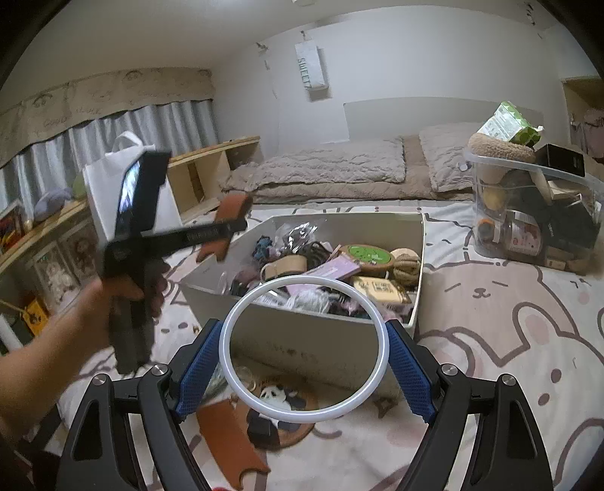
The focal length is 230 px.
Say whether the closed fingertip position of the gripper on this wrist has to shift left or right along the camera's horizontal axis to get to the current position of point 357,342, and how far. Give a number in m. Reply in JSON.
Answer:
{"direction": "right", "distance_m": 0.043}

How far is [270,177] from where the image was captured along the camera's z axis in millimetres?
916

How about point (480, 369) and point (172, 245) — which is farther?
point (480, 369)

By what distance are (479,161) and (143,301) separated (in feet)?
1.67

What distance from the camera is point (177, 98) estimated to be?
99.4 cm

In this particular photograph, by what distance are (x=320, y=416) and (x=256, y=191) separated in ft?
3.22

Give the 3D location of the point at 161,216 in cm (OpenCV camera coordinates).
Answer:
(-43.5, -13.3, 60.7)

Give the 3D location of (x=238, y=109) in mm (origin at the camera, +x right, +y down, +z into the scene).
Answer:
(-431, -975, 1245)

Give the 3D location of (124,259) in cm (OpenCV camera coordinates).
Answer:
(-14.0, 0.0, 14.2)

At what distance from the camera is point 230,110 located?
1.26 meters

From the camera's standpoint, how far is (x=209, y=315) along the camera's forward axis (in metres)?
0.29

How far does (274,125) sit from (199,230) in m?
1.31

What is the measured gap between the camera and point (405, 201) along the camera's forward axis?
0.74 m

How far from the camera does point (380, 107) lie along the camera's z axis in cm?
95.3

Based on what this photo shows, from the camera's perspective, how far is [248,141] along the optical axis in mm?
1226

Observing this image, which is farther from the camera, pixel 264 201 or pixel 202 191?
pixel 202 191

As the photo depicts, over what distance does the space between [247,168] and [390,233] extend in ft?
3.09

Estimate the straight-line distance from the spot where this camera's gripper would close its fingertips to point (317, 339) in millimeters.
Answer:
83

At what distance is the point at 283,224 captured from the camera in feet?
1.53

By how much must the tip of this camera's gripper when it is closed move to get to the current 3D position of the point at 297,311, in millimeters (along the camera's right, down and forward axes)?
(-7, 8, 68)

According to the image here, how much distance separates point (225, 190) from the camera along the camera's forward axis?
1.06 meters

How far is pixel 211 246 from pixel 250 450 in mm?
238

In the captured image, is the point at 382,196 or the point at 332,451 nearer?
the point at 332,451

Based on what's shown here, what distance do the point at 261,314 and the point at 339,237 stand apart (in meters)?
0.26

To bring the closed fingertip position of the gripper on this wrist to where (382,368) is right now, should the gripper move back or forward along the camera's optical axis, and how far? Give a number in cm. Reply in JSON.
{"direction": "back", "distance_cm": 4.0}

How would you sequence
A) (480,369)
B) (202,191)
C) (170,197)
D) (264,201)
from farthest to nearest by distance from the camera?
(202,191)
(264,201)
(170,197)
(480,369)

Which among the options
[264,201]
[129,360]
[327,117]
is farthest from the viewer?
[327,117]
